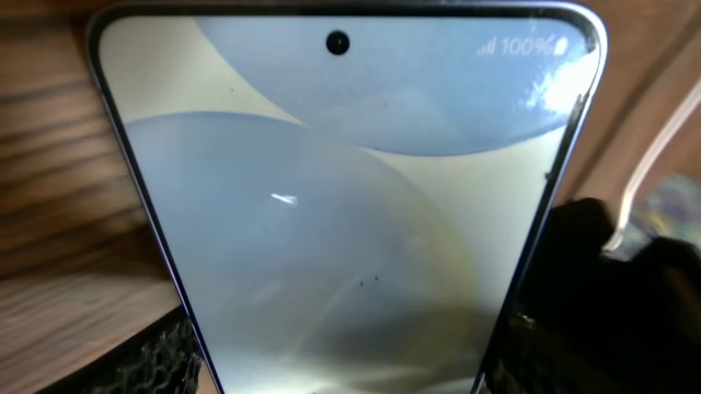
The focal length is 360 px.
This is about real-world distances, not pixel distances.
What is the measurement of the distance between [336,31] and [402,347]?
0.07 meters

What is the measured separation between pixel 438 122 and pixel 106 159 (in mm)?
67

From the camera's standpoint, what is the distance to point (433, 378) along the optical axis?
0.306 ft

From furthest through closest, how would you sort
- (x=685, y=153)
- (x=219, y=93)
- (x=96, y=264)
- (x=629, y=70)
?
(x=685, y=153) → (x=629, y=70) → (x=96, y=264) → (x=219, y=93)

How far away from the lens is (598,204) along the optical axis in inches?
5.45

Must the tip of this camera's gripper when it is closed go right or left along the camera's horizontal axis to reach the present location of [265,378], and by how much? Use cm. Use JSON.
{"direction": "left", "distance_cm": 2.2}

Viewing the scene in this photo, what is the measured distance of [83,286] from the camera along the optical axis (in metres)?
0.09

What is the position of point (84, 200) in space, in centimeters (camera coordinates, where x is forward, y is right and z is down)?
(7.5, -5.6, 0.1)

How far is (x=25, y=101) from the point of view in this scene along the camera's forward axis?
0.198 ft

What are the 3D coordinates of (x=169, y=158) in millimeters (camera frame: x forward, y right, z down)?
(66, -34, -7)

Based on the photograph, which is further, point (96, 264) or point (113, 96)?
point (96, 264)

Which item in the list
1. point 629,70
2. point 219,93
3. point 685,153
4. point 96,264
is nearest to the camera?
point 219,93

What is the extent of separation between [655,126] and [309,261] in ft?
1.42

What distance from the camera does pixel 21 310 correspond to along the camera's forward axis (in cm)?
8.0

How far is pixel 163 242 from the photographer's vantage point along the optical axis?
75 millimetres

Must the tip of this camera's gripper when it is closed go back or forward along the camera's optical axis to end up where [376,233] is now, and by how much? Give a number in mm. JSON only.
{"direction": "back", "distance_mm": 23}

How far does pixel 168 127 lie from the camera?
0.06m

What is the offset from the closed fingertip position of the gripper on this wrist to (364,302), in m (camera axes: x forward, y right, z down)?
(-0.014, 0.004, -0.010)

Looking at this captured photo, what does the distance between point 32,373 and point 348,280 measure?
0.283 feet

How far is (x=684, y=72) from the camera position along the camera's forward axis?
30.7 centimetres

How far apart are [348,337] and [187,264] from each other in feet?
0.14

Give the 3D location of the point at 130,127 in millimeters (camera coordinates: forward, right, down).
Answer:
(64, -40, -13)

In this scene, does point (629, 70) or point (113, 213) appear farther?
point (629, 70)

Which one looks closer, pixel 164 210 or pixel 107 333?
pixel 164 210

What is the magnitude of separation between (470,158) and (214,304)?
2.58 inches

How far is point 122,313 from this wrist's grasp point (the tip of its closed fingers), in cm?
6.2

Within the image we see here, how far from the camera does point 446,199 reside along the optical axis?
0.225ft
